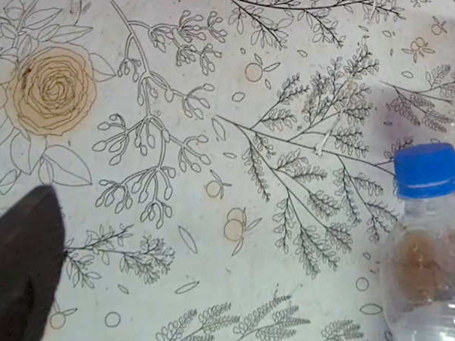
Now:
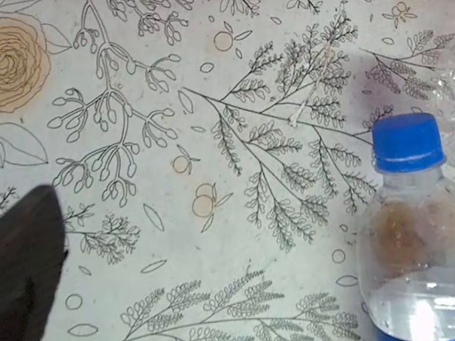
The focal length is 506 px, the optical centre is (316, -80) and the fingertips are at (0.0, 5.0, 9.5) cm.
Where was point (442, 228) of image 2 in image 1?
out of view
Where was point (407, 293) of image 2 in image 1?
[430, 319]
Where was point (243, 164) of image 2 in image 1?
[271, 190]
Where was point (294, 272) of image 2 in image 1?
[319, 298]
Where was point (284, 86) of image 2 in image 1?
[310, 115]
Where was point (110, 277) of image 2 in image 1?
[147, 296]
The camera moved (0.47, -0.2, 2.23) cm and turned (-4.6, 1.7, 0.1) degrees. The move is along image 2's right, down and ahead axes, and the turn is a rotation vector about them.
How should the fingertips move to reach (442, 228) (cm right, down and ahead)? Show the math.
Match in image 1: out of view, so can't triangulate
Depth ~ 20.2 cm
Right of the camera ~ 5.1 cm
Down from the camera ~ 11.5 cm
Offset = (right, down, depth) - fingertips = (5.1, 11.5, 20.2) - (0.0, 5.0, 9.5) = (5.1, 6.5, 10.7) cm
Would the fingertips close on that exact spot? no
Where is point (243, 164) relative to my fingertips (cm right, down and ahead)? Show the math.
Match in image 1: (271, 190)
Lens distortion: small, but non-square pixels can throw off triangulation
Depth ~ 23.7 cm
Right of the camera ~ -3.4 cm
Down from the camera ~ 10.7 cm
Offset = (right, down, depth) - fingertips = (-3.4, 10.7, 23.7) - (0.0, 5.0, 9.5) = (-3.4, 5.7, 14.2) cm
Would the fingertips close on that exact spot? no
